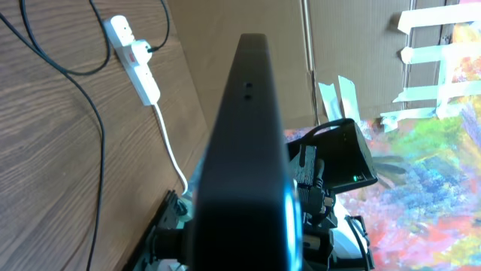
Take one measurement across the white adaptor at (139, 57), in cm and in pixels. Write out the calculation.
Real size ≈ 6.7 cm
Endpoints: (123, 66), (149, 52)
Apparent size = √((149 − 123)² + (66 − 52)²) = 30 px
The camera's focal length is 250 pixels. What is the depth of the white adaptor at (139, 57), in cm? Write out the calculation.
Distance from the camera = focal length × real size / apparent size = 250 × 6.7 / 30 = 55.8 cm
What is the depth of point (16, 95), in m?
0.336
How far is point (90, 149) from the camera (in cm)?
44.2
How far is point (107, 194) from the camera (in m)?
0.466
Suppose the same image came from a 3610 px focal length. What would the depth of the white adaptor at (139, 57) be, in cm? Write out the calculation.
Distance from the camera = focal length × real size / apparent size = 3610 × 6.7 / 30 = 806.2 cm
